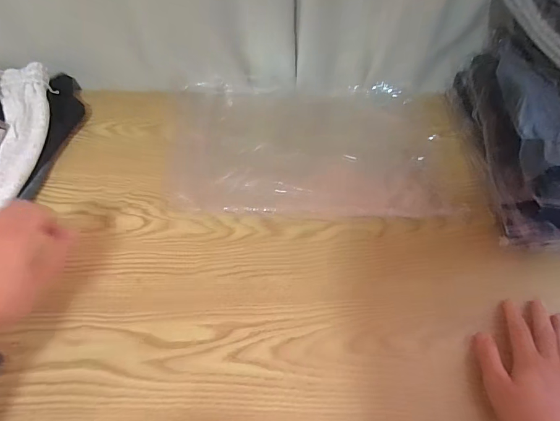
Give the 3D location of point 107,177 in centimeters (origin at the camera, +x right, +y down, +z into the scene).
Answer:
(-26.9, -5.1, 55.2)

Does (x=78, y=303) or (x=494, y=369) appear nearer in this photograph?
(x=494, y=369)

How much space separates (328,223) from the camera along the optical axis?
1.644 feet

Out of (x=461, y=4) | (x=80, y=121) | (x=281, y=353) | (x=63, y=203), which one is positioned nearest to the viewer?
(x=281, y=353)

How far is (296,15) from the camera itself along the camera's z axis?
57.6 cm

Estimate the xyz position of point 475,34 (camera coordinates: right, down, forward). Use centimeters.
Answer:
(34.6, -31.2, 62.7)

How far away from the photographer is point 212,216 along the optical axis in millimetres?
509

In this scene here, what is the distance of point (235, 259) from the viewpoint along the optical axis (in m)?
0.47

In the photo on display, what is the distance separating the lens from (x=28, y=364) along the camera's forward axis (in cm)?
36.9

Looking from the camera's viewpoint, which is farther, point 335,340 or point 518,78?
point 518,78

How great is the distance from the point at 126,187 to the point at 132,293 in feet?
0.59

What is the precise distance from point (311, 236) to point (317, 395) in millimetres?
197

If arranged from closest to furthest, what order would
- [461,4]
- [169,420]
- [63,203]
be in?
[169,420] < [63,203] < [461,4]

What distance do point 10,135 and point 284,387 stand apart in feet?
1.77

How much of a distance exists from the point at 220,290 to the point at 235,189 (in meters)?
0.16

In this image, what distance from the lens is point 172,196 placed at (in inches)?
20.84

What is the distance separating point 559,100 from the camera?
0.47m

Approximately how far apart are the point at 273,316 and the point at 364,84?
0.50 metres

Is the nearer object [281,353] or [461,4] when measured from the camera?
[281,353]

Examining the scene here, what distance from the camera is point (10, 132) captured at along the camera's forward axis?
54.2 cm

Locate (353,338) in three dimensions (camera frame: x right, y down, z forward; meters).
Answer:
(0.086, 0.149, 0.413)

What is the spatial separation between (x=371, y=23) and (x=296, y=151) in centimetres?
24.7

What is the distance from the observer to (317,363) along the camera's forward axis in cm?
39.3
